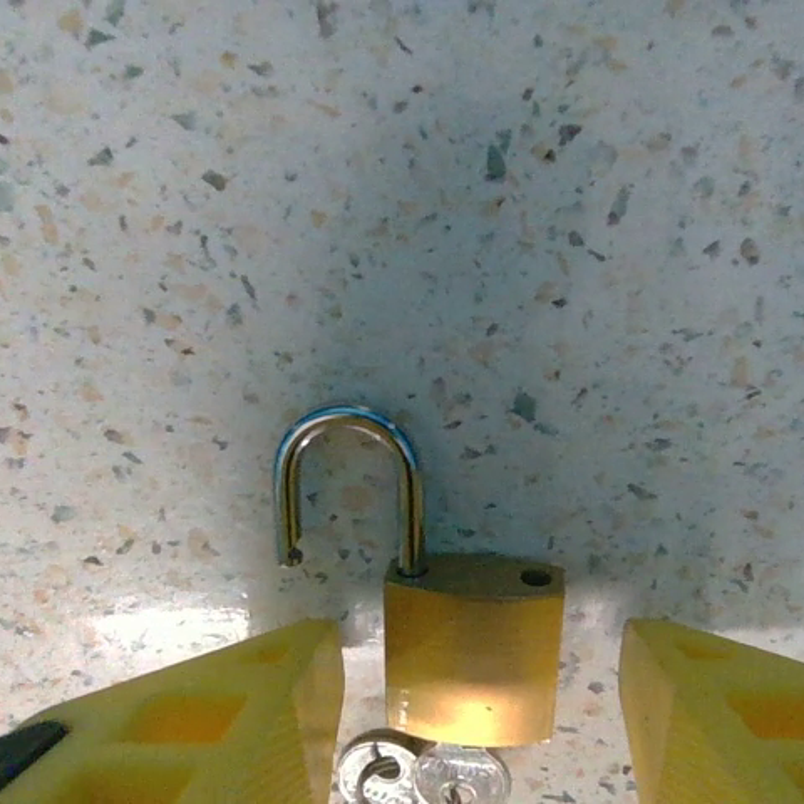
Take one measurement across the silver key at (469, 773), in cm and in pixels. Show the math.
Actual span ≈ 1.6 cm
Opposite edges: (412, 773), (508, 773)
Span in pixels = 508 - 412 = 96 px
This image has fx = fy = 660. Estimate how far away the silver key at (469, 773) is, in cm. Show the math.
Distance from the camera = focal length * actual span / span in pixels = 660 * 1.6 / 96 = 11.0 cm
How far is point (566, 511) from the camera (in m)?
0.094
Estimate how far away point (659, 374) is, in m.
0.088
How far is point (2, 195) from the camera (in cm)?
8.1
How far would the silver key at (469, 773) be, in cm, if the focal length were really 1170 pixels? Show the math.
Distance from the camera = focal length * actual span / span in pixels = 1170 * 1.6 / 96 = 19.5 cm
